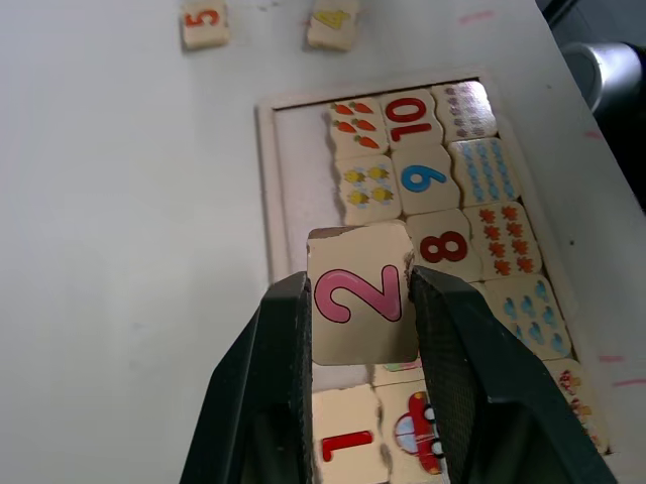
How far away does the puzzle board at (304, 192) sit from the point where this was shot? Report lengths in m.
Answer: Looking through the camera, the puzzle board at (304, 192) is about 0.199 m away.
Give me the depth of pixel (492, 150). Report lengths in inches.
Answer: The depth of pixel (492, 150) is 7.9 in.
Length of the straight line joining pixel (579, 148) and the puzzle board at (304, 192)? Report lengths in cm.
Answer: The distance from pixel (579, 148) to the puzzle board at (304, 192) is 14.2 cm.
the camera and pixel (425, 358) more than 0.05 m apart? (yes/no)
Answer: Yes.
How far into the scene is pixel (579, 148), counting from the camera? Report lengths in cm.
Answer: Measured from the camera, pixel (579, 148) is 20.1 cm away.
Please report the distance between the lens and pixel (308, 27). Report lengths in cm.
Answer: From the lens, pixel (308, 27) is about 24.1 cm away.
